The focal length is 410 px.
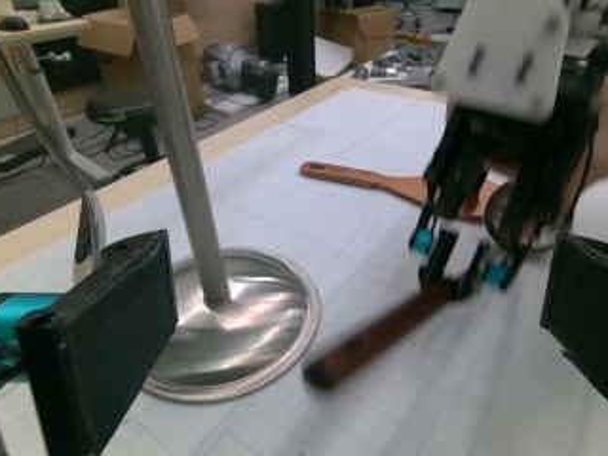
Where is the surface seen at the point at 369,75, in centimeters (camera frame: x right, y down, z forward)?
(34.6, -80.5, 215.6)

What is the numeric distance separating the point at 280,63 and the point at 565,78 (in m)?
3.062

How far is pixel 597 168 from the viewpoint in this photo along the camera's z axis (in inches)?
9.33

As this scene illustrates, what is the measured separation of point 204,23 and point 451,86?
10.066 feet

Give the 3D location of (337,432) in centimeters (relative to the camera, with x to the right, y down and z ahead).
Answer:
(1.9, 11.6, 23.3)

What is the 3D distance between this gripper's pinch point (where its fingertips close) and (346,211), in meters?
0.301

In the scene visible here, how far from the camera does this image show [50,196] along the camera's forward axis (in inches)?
67.55

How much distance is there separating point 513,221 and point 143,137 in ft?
4.412

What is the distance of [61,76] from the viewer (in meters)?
2.340

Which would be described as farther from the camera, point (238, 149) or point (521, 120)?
point (238, 149)

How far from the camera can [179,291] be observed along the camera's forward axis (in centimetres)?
31.7

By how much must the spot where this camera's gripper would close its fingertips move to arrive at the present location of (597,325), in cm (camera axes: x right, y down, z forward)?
(3.8, 1.0, -4.3)

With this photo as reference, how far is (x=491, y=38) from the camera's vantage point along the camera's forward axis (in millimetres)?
176

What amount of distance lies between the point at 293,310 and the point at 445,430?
0.127 meters

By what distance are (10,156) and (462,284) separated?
227.9cm

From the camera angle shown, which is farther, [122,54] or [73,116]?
[73,116]

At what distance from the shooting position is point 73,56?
2340mm

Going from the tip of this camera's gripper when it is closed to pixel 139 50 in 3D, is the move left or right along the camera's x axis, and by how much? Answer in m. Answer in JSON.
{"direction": "left", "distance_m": 0.093}

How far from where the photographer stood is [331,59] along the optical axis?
8.541 feet

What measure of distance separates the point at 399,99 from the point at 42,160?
192.1 cm

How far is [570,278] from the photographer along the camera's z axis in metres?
0.078

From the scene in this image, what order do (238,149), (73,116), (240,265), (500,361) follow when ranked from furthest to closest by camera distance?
(73,116), (238,149), (240,265), (500,361)

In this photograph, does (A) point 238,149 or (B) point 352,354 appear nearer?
(B) point 352,354

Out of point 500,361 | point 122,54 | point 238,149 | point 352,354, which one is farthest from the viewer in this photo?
point 122,54

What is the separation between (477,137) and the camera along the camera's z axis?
234 millimetres

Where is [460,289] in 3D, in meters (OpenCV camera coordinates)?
(0.090, 0.036, 0.234)

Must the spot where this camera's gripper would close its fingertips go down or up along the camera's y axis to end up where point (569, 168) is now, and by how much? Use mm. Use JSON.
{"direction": "up", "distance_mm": 38}
